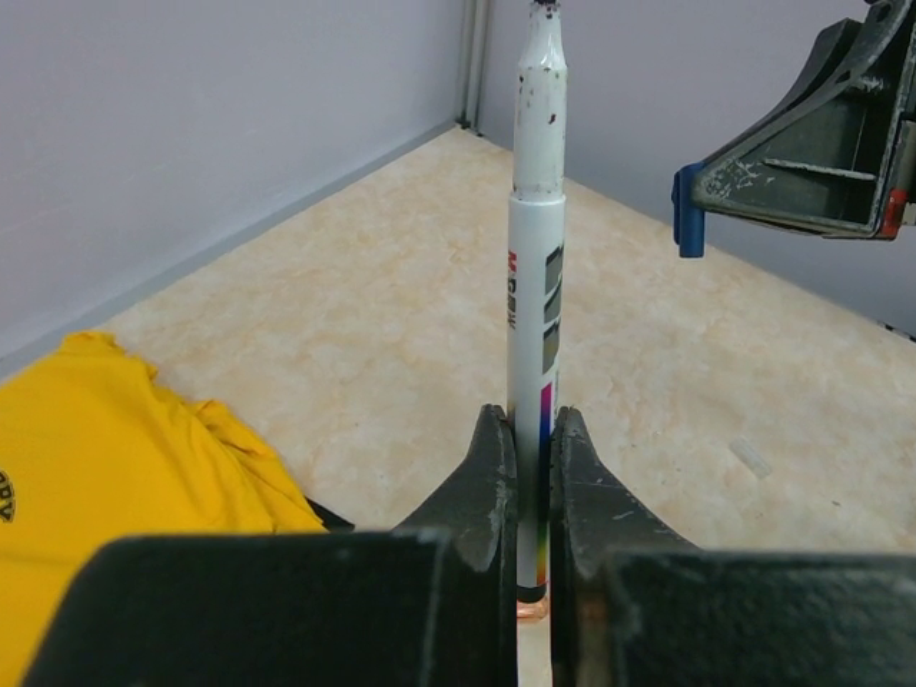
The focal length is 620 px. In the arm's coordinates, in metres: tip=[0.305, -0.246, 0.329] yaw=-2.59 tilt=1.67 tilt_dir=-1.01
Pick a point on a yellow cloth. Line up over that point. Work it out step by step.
Yellow cloth: at (79, 461)
Spot straight below the gripper: (538, 423)
Gap right in the picture ≈ -0.273 m
Gap up in the picture ≈ 0.137 m, after correcting for the viewing angle (in raw pixels, the point is below the landing spot)
Picture right, in the arm's axes = (cos(yaw), sin(yaw)) = (cos(-2.59), sin(-2.59)) = (-0.852, -0.524)
Picture up, in the arm's axes = (-sin(yaw), cos(yaw)) = (0.524, -0.852)
Move = gap right × picture right + gap up × picture up = -0.273 × (-0.852, -0.524) + 0.137 × (0.524, -0.852) = (0.304, 0.026) m
Target = tip + move = (0.305, -0.246) + (0.304, 0.026) = (0.609, -0.220) m
Length of the move = √(0.304² + 0.026²) = 0.305 m
Lined up before the move (within 0.02 m)? 0.305 ≥ 0.02, so no
